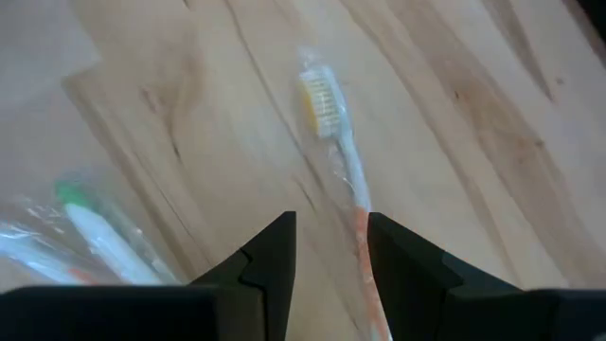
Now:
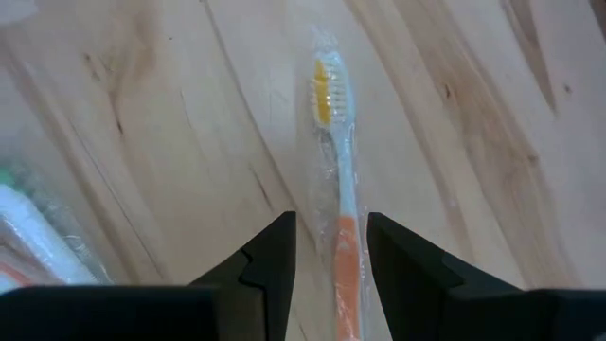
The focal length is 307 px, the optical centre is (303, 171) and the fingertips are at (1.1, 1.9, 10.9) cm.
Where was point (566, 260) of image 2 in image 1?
[585, 233]
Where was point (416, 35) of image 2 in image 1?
[423, 48]
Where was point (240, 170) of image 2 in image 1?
[285, 180]
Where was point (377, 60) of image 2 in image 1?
[391, 72]
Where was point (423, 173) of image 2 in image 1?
[444, 166]
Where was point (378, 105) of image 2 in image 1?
[396, 111]
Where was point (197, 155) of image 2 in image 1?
[245, 170]
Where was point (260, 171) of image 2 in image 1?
[303, 181]
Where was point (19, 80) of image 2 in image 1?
[88, 118]
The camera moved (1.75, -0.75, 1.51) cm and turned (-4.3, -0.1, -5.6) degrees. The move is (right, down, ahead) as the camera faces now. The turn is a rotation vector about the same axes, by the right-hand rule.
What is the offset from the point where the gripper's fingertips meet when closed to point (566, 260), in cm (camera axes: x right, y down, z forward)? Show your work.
In image 1: (585, 233)
Lens distortion: small
Without the rotation = (585, 233) rotated by (4.3, 0.1, 5.6) degrees = (575, 236)
Parallax in y = 236 - 260 = -24 px
Pixels from centre = 236 - 171 = 65 px
Depth = (focal length * move down - pixels from centre * move ahead) / parallax = (307 * (-0.75) - 65 * 1.51) / (-24) = (-230.25 - 98.15) / (-24) = -328.4 / (-24) = 13.7 cm
Right of the camera ~ 11.9 cm
Down from the camera ~ 4.0 cm
Offset = (right, down, depth) - fingertips = (11.9, 4.0, 13.7) - (1.1, 1.9, 10.9) = (10.8, 2.1, 2.8) cm
Between the fingers? no
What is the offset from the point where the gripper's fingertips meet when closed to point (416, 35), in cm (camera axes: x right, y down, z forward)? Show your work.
In image 1: (423, 48)
Lens distortion: small
Without the rotation = (423, 48) rotated by (4.3, 0.1, 5.6) degrees = (440, 33)
Parallax in x = 440 - 416 = 24 px
Pixels from centre = 440 - 303 = 137 px
Depth = (focal length * move right - pixels from centre * move ahead) / parallax = (307 * 1.75 - 137 * 1.51) / 24 = (537.25 - 206.87) / 24 = 330.38 / 24 = 13.8 cm
Right of the camera = (x - centre x) * depth / focal length = (416 - 303) * 13.8 / 307 = 5.1 cm
Down from the camera = (y - centre y) * depth / focal length = (35 - 171) * 13.8 / 307 = -6.1 cm
Offset = (right, down, depth) - fingertips = (5.1, -6.1, 13.8) - (1.1, 1.9, 10.9) = (4.0, -8.0, 2.9) cm
Between the fingers? no
